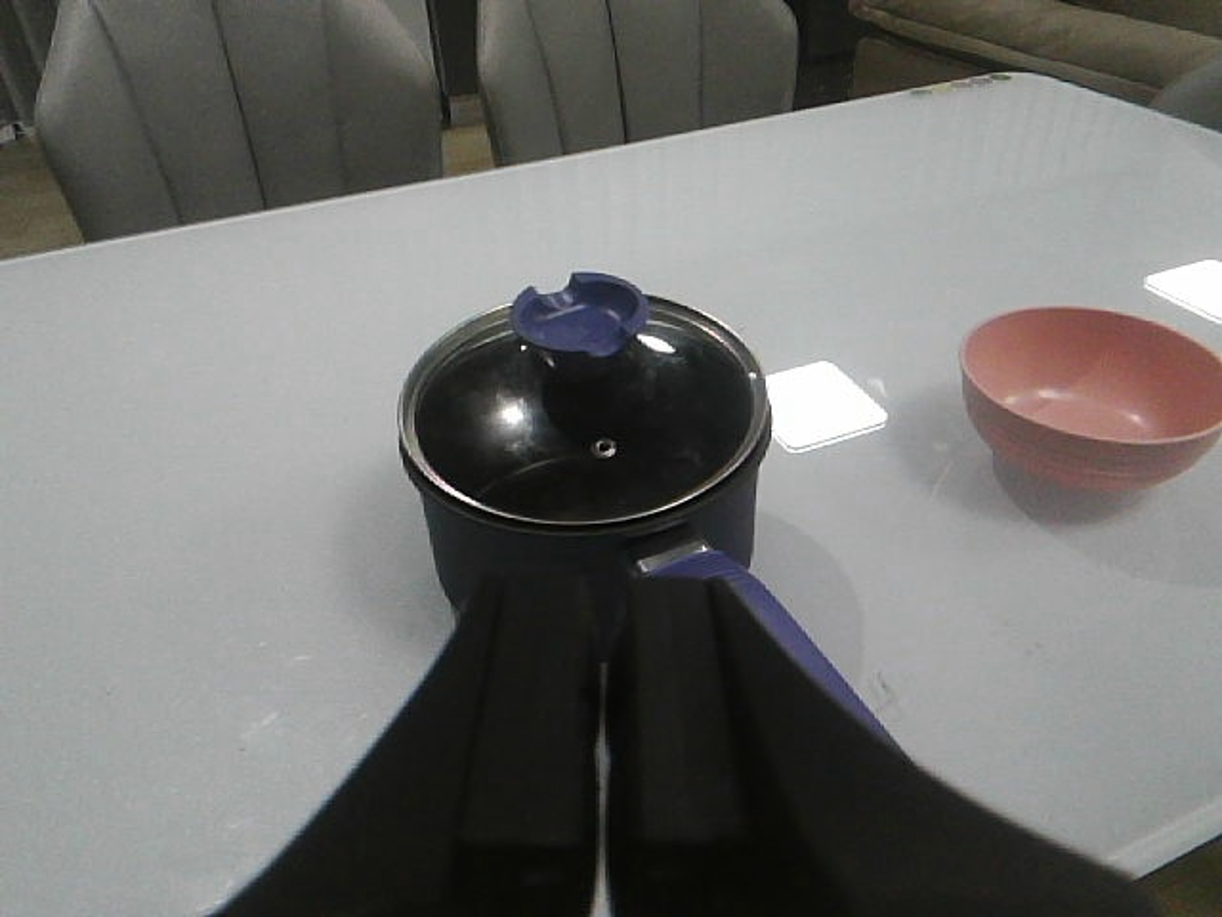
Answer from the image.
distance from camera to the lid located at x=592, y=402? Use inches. The depth is 16.2 inches.
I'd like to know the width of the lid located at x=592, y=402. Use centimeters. Close to 17.0 centimeters.
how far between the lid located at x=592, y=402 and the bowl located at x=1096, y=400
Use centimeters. The distance is about 31.6 centimeters.
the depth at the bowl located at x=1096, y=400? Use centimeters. Somewhere near 54.2 centimeters.
